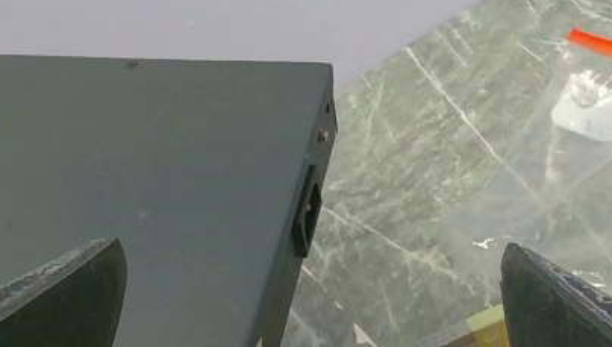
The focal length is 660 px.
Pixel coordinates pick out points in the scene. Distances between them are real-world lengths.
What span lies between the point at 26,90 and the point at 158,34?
0.32 meters

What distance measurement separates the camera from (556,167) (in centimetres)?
60.1

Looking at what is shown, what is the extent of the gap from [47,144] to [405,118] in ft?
1.55

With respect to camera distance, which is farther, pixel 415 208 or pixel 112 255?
pixel 415 208

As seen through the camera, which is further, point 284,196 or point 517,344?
point 284,196

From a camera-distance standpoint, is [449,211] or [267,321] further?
[449,211]

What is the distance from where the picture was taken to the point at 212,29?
0.65m

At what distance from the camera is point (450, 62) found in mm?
749

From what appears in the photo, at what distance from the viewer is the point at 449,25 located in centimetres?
80.4

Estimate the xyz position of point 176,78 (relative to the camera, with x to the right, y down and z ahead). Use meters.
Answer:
(-0.060, -0.044, 0.308)

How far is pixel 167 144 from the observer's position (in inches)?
10.89

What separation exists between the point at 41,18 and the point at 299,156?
392mm

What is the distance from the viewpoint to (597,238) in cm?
53.5

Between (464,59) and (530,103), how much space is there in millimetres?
111

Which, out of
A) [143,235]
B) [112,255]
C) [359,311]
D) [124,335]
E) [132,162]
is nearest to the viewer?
[112,255]

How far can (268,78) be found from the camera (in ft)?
0.98

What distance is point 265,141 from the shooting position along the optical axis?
0.889 ft

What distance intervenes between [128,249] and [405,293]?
1.152 ft

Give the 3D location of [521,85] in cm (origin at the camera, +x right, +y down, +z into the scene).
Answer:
(23.2, -9.4, 69.2)

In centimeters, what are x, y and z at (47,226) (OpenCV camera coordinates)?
(-9.8, 2.0, 25.3)

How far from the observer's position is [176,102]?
296mm

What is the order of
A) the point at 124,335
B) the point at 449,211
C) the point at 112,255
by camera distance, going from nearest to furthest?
the point at 112,255 < the point at 124,335 < the point at 449,211

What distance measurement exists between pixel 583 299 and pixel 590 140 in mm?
559
